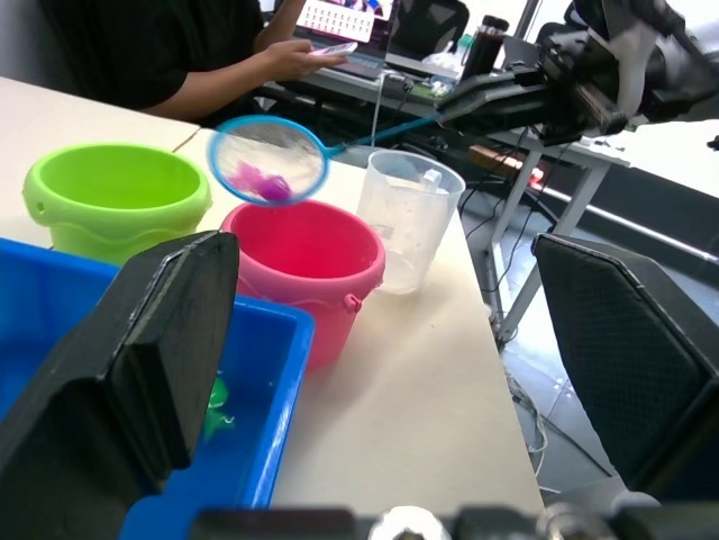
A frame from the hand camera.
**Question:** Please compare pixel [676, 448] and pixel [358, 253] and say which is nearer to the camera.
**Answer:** Looks like pixel [676, 448].

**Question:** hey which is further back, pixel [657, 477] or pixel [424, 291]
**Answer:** Pixel [424, 291].

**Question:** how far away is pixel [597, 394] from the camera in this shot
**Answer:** I'd say 7.6cm.

